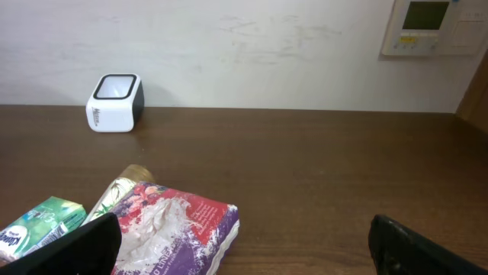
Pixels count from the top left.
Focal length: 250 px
To bring the tool in line with the green packet, nudge it left.
The green packet lies ahead of the gripper tips, along the gripper axis, by 5.4 inches.
